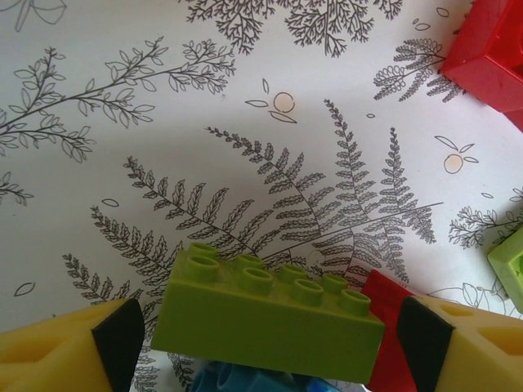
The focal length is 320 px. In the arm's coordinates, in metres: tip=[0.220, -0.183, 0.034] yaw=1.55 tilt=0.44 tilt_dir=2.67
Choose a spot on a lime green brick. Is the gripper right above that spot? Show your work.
Lime green brick: at (265, 314)
Going straight down, the gripper lands at: (270, 312)
Error right in the picture ≈ -0.002 m
Error up in the picture ≈ 0.003 m
Picture right, in the arm's axes = (cos(yaw), sin(yaw)) = (cos(1.55), sin(1.55)) = (0.021, 1.000)
Picture up, in the arm's axes = (-sin(yaw), cos(yaw)) = (-1.000, 0.021)
Move = error right × picture right + error up × picture up = -0.002 × (0.021, 1.000) + 0.003 × (-1.000, 0.021) = (-0.003, -0.002) m
Goal = tip + move = (0.220, -0.183) + (-0.003, -0.002) = (0.217, -0.185) m
Length of the move = √((-0.003)² + (-0.002)²) = 0.004 m
Lined up (within 0.02 m)? 0.004 < 0.02, so yes
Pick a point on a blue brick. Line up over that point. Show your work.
Blue brick: at (238, 380)
Going straight down, the gripper lands at: (270, 312)
Error right in the picture ≈ -0.010 m
Error up in the picture ≈ -0.019 m
Picture right, in the arm's axes = (cos(yaw), sin(yaw)) = (cos(1.55), sin(1.55)) = (0.021, 1.000)
Picture up, in the arm's axes = (-sin(yaw), cos(yaw)) = (-1.000, 0.021)
Move = error right × picture right + error up × picture up = -0.010 × (0.021, 1.000) + (-0.019) × (-1.000, 0.021) = (0.019, -0.010) m
Goal = tip + move = (0.220, -0.183) + (0.019, -0.010) = (0.239, -0.193) m
Length of the move = √(0.019² + (-0.010)²) = 0.021 m
Lined up before the move (within 0.02 m)? 0.021 ≥ 0.02, so no
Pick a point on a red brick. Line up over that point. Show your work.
Red brick: at (395, 352)
Going straight down, the gripper lands at: (270, 312)
Error right in the picture ≈ 0.042 m
Error up in the picture ≈ -0.018 m
Picture right, in the arm's axes = (cos(yaw), sin(yaw)) = (cos(1.55), sin(1.55)) = (0.021, 1.000)
Picture up, in the arm's axes = (-sin(yaw), cos(yaw)) = (-1.000, 0.021)
Move = error right × picture right + error up × picture up = 0.042 × (0.021, 1.000) + (-0.018) × (-1.000, 0.021) = (0.019, 0.042) m
Goal = tip + move = (0.220, -0.183) + (0.019, 0.042) = (0.239, -0.141) m
Length of the move = √(0.019² + 0.042²) = 0.046 m
Lined up before the move (within 0.02 m)? 0.046 ≥ 0.02, so no
